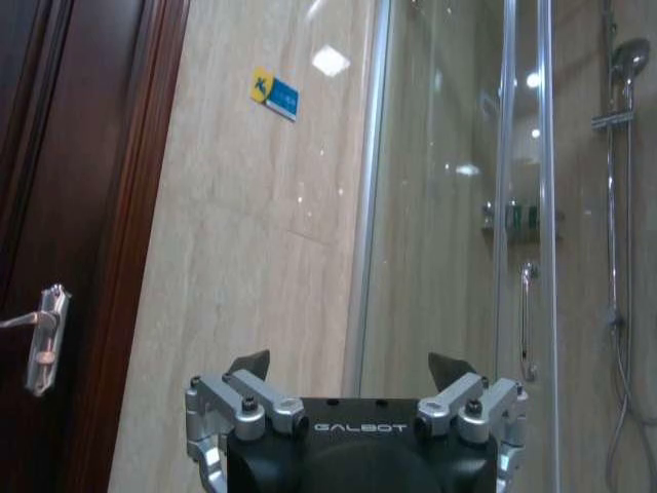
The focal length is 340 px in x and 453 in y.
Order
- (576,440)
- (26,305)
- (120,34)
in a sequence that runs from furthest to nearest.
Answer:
(576,440)
(120,34)
(26,305)

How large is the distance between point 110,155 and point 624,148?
5.011 feet

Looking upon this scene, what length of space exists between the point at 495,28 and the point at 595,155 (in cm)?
80.1

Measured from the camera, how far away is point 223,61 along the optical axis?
2.391 ft

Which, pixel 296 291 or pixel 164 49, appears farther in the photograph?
pixel 296 291

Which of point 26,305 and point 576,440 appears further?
point 576,440

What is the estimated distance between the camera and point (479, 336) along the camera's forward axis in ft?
2.048

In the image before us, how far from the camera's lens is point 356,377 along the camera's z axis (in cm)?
83.5

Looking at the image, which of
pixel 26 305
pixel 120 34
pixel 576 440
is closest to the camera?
pixel 26 305

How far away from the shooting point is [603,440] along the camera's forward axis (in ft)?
3.542

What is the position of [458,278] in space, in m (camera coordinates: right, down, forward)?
(0.254, 0.045, 0.681)

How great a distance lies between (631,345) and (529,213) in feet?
2.594

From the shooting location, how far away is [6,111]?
588mm

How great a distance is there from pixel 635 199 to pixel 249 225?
1.252 meters

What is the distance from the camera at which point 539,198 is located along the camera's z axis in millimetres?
611

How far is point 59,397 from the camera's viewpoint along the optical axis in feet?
1.964

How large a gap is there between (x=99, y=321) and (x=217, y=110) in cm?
38.0

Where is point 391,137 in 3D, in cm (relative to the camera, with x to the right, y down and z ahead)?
(15.9, -23.2, 91.8)

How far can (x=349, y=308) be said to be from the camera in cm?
87.9

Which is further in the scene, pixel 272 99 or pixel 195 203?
pixel 272 99

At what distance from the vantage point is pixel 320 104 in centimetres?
87.8

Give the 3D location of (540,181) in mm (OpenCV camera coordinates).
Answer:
(383, -95, 615)

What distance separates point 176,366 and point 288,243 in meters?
0.307
